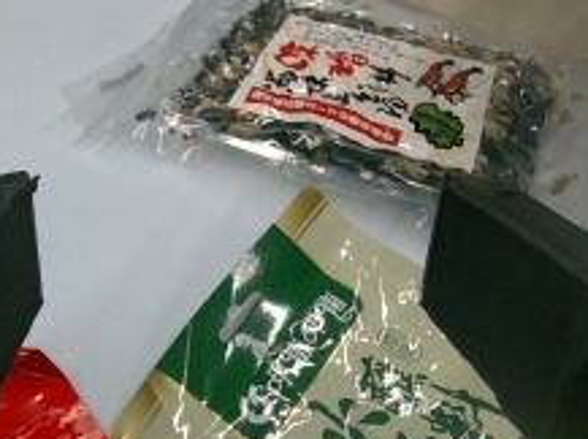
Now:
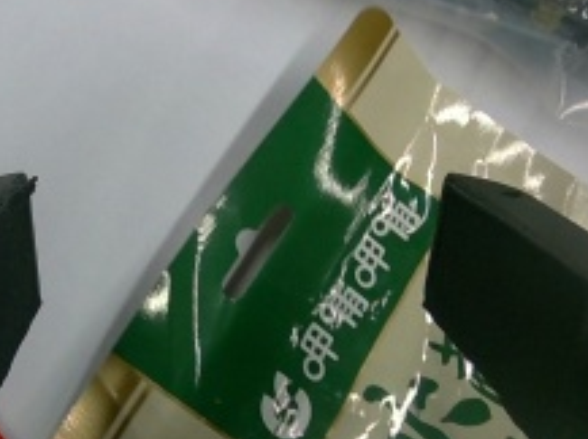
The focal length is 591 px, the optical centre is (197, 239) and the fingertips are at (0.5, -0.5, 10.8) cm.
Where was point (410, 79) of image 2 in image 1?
[338, 226]
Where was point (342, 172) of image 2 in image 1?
[294, 275]
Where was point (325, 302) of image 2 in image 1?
[283, 348]
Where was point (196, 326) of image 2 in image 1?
[204, 354]
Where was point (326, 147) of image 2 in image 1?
[283, 262]
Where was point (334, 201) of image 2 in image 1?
[290, 291]
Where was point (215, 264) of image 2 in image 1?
[216, 320]
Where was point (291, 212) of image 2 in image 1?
[262, 296]
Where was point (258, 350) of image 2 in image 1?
[241, 371]
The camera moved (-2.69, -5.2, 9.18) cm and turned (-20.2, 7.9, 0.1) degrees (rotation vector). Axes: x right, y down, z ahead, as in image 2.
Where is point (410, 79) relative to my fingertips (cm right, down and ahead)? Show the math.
Same point in image 1: (338, 226)
Lens distortion: small
With the camera's turn undone = (338, 226) rotated by (20.2, -7.9, -0.1) degrees = (260, 9)
Shift in x = 260 - 410 = -150 px
Pixels from centre = 260 - 197 = 63 px
Depth = (focal length × move right - pixels from centre × move ahead) / shift = (591 × (-2.69) - 63 × 9.18) / (-150) = (-1589.79 - 578.34) / (-150) = -2168.13 / (-150) = 14.5 cm
Right of the camera = (x - centre x) × depth / focal length = (410 - 197) × 14.5 / 591 = 5.2 cm
Down from the camera = (y - centre y) × depth / focal length = (79 - 239) × 14.5 / 591 = -3.9 cm
Offset = (right, down, depth) - fingertips = (5.2, -3.9, 14.5) - (0.5, -0.5, 10.8) = (4.7, -3.4, 3.7) cm
Between the fingers? no
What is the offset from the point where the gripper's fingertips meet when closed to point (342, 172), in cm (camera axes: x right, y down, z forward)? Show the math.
Same point in image 1: (294, 275)
Lens distortion: small
With the camera's turn undone = (294, 275) rotated by (20.2, -7.9, -0.1) degrees = (213, 62)
Shift in x = 213 - 342 = -129 px
Pixels from centre = 213 - 197 = 16 px
Depth = (focal length × move right - pixels from centre × move ahead) / shift = (591 × (-2.69) - 16 × 9.18) / (-129) = (-1589.79 - 146.88) / (-129) = -1736.67 / (-129) = 13.5 cm
Right of the camera = (x - centre x) × depth / focal length = (342 - 197) × 13.5 / 591 = 3.3 cm
Down from the camera = (y - centre y) × depth / focal length = (172 - 239) × 13.5 / 591 = -1.5 cm
Offset = (right, down, depth) - fingertips = (3.3, -1.5, 13.5) - (0.5, -0.5, 10.8) = (2.8, -1.0, 2.7) cm
Between the fingers? no
